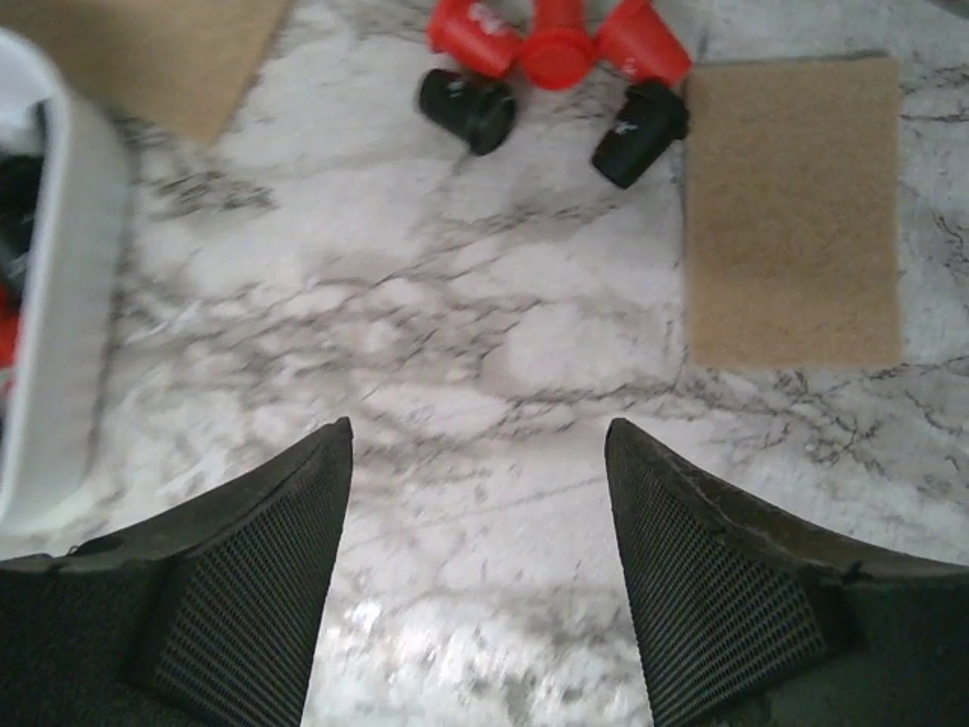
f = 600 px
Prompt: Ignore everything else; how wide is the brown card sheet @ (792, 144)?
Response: 9.8 cm

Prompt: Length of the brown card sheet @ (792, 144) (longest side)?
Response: 14.8 cm

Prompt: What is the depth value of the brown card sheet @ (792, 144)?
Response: 28.7 cm

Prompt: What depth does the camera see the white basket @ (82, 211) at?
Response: 27.6 cm

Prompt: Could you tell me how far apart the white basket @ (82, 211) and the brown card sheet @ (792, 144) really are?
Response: 34.1 cm

